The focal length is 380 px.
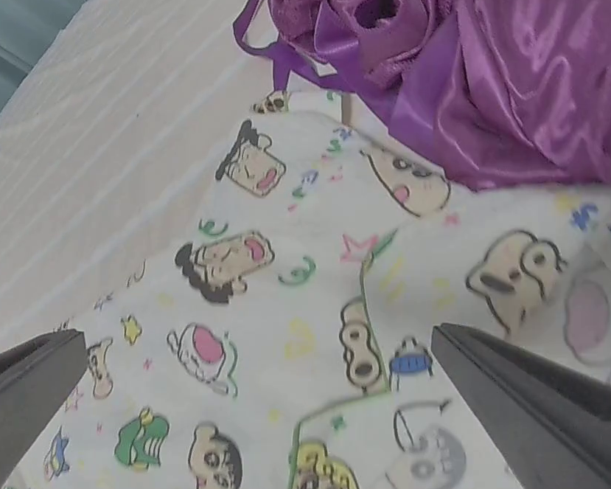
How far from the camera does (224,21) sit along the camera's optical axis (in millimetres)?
356

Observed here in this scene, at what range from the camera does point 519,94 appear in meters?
0.15

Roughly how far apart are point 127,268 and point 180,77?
0.21 meters

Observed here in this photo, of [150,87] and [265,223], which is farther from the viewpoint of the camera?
[150,87]

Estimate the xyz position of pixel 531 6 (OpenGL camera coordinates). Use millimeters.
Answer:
(104, 97, -136)

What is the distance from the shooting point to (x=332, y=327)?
0.639 ft

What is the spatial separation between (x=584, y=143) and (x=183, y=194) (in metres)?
0.27

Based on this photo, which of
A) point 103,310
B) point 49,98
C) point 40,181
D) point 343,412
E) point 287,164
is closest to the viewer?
point 343,412

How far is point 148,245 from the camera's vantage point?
0.31m

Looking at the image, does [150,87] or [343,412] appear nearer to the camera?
[343,412]

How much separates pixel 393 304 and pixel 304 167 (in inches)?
3.31

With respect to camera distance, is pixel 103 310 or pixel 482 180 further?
pixel 103 310

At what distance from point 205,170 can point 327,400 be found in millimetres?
196

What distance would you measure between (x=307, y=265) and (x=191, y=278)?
0.239 ft

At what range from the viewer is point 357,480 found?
0.17m

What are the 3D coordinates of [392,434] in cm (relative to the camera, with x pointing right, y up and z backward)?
(4.0, -8.6, -17.2)

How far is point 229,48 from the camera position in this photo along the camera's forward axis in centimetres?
33.3

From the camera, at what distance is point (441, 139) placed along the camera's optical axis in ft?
0.57

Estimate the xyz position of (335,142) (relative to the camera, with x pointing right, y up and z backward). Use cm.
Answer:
(1.7, 5.5, -20.5)

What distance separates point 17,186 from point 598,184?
0.79m

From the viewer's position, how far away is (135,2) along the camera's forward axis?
0.56 meters

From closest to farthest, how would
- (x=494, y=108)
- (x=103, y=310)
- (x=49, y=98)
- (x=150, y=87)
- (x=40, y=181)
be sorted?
(x=494, y=108)
(x=103, y=310)
(x=150, y=87)
(x=40, y=181)
(x=49, y=98)

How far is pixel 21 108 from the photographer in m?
0.80
